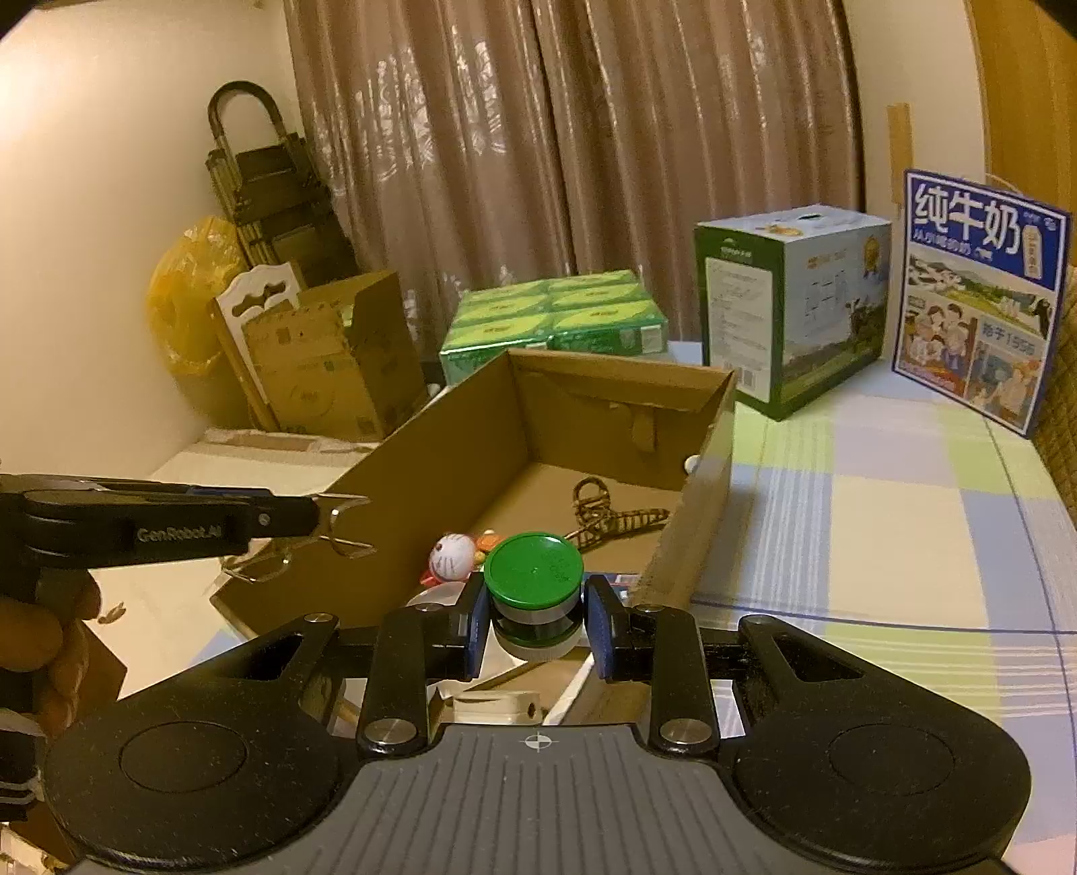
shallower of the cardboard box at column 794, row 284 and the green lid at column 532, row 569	the green lid
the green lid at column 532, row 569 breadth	3cm
